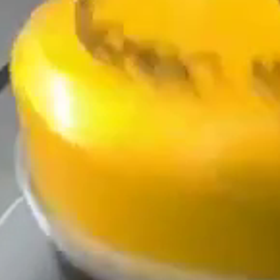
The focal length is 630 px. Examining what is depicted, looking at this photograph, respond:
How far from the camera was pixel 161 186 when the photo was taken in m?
0.053

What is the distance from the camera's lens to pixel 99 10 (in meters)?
0.067

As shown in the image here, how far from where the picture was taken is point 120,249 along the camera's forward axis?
57mm

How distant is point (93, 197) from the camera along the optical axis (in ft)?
0.187

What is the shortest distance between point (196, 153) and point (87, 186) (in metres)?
0.011

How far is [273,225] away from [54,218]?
0.073 ft

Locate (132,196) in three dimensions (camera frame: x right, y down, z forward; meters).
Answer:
(-0.001, 0.005, 0.055)

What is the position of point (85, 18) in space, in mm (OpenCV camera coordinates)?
(-5, -12, 66)

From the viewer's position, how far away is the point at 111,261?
0.192 feet

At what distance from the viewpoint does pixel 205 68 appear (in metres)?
0.058

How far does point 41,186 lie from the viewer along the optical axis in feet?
0.207

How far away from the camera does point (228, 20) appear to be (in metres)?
0.063

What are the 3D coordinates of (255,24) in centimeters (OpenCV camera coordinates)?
(1.2, -1.1, 6.2)

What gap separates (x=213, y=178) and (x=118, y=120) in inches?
0.39

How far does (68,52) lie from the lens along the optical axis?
6.2 cm

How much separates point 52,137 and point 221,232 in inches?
0.70
